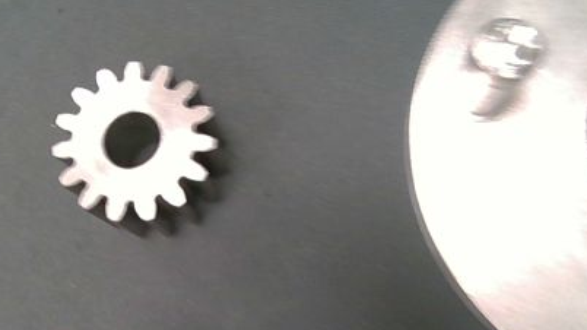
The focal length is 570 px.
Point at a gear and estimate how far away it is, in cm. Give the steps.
Position in the image: (149, 181)
Edges: (54, 145), (213, 138)
Apparent span = √((213 − 54)² + (145 − 138)²) = 159 px
Real span ≈ 4.0 cm
Depth = focal length × real span ÷ apparent span = 570 × 4.0 ÷ 159 = 14.3 cm
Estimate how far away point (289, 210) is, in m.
0.153
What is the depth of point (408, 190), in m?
0.150
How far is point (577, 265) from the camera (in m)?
0.136
